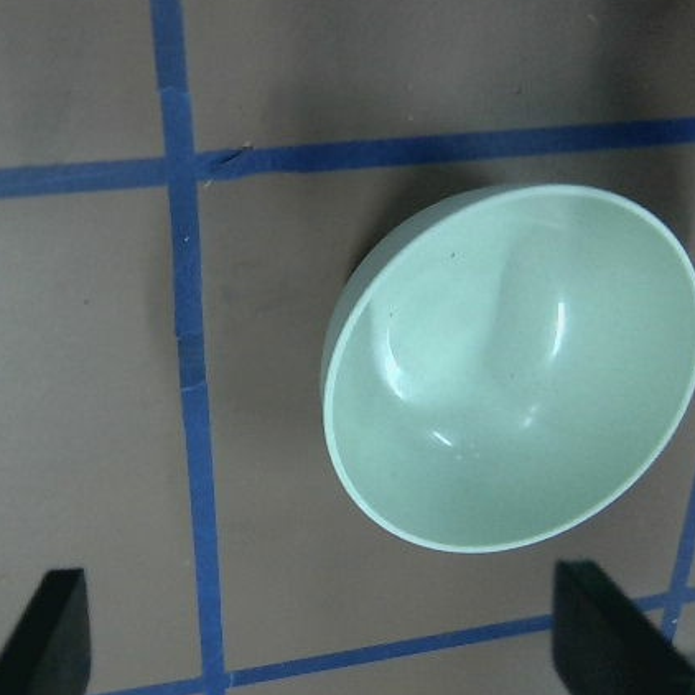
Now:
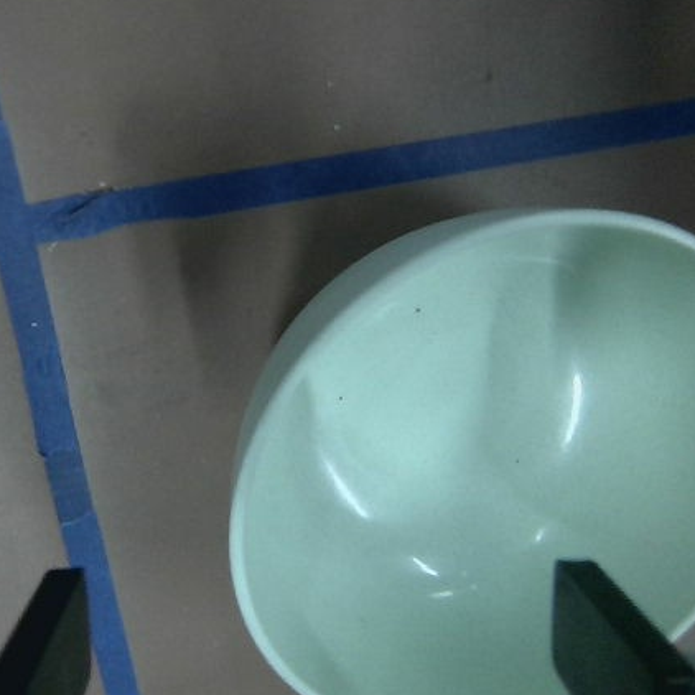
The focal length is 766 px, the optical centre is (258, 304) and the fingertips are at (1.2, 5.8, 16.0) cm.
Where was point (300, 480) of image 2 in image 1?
[359, 371]
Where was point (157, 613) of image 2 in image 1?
[239, 465]
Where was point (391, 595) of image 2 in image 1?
[417, 455]
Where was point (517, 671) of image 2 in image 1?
[503, 512]
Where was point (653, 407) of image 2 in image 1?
[611, 339]
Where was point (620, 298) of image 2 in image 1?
[595, 256]
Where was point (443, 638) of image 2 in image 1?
[453, 486]
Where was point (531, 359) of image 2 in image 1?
[528, 299]
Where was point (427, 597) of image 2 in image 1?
[442, 459]
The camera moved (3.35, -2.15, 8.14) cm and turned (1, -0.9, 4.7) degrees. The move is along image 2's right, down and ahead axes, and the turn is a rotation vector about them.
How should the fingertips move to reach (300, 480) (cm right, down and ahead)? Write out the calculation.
In image 1: (359, 371)
Lens distortion: small
Without the rotation = (359, 371) rotated by (-1, 0.9, -4.7) degrees = (377, 376)
Disparity in y = 376 - 480 = -104 px
Pixels from centre = 376 - 304 = 72 px
Depth = (focal length * move down - pixels from centre * move ahead) / disparity = (766 * (-2.15) - 72 * 8.14) / (-104) = (-1646.9 - 586.08) / (-104) = -2232.98 / (-104) = 21.5 cm
Right of the camera = (x - centre x) * depth / focal length = (300 - 258) * 21.5 / 766 = 1.2 cm
Down from the camera = (y - centre y) * depth / focal length = (480 - 304) * 21.5 / 766 = 4.9 cm
From the fingertips = (right, down, depth) - fingertips = (1.2, 4.9, 21.5) - (1.2, 5.8, 16.0) = (0.0, -0.9, 5.5) cm
Between the fingers? no
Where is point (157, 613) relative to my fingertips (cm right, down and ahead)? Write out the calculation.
In image 1: (239, 465)
Lens distortion: small
Without the rotation = (239, 465) rotated by (-1, 0.9, -4.7) degrees = (265, 480)
Disparity in y = 480 - 613 = -133 px
Pixels from centre = 480 - 304 = 176 px
Depth = (focal length * move down - pixels from centre * move ahead) / disparity = (766 * (-2.15) - 176 * 8.14) / (-133) = (-1646.9 - 1432.64) / (-133) = -3079.54 / (-133) = 23.2 cm
Right of the camera = (x - centre x) * depth / focal length = (157 - 258) * 23.2 / 766 = -3.1 cm
Down from the camera = (y - centre y) * depth / focal length = (613 - 304) * 23.2 / 766 = 9.4 cm
From the fingertips = (right, down, depth) - fingertips = (-3.1, 9.4, 23.2) - (1.2, 5.8, 16.0) = (-4.3, 3.6, 7.2) cm
Between the fingers? no
